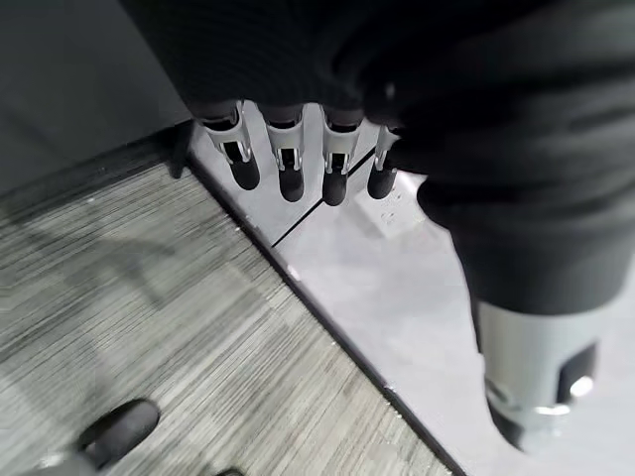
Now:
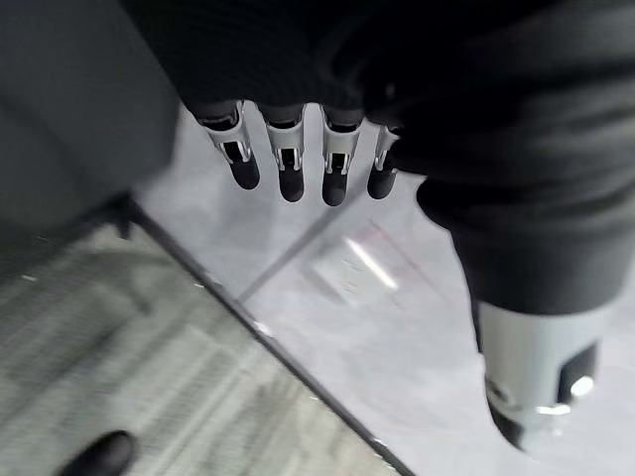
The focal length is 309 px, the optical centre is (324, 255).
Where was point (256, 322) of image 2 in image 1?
[288, 266]
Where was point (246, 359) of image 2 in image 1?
[275, 299]
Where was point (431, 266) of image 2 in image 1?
hidden
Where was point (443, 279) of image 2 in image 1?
hidden
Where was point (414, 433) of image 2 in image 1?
[425, 376]
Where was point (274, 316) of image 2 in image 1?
[305, 259]
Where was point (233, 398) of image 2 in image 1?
[261, 330]
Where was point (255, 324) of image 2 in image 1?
[286, 268]
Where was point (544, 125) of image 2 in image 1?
on the gripper
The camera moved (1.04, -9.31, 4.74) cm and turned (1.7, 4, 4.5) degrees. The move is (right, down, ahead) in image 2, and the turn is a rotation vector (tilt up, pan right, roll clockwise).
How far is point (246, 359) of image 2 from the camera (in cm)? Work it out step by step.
In image 1: (275, 299)
Lens distortion: small
With the camera's turn undone = (275, 299) rotated by (-1.7, -4, -4.5) degrees = (256, 314)
Shift in y = 314 - 359 = -45 px
Pixels from centre = 314 - 255 = 59 px
Depth = (focal length * move down - pixels from centre * move ahead) / shift = (309 * (-9.31) - 59 * 4.74) / (-45) = (-2876.79 - 279.66) / (-45) = -3156.45 / (-45) = 70.1 cm
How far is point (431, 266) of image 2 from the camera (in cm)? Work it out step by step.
In image 1: hidden, so can't triangulate
Depth ~ 35.8 cm
